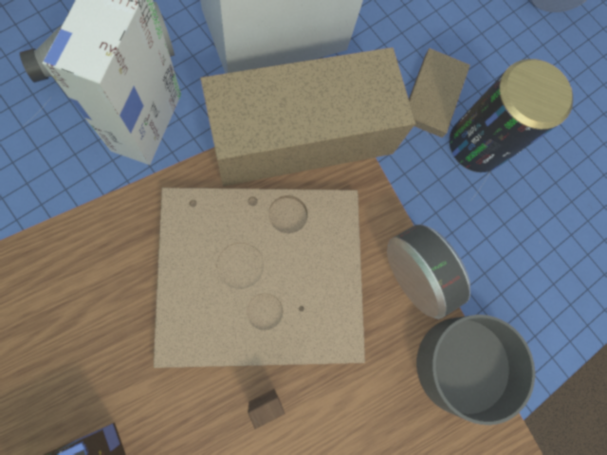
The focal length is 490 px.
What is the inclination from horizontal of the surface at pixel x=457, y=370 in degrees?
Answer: approx. 0°
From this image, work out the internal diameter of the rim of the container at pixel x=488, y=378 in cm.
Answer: approx. 9 cm
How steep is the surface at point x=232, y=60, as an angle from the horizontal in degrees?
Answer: approx. 90°
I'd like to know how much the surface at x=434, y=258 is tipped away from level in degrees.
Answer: approx. 11°
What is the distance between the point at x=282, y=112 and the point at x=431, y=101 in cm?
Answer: approx. 18 cm
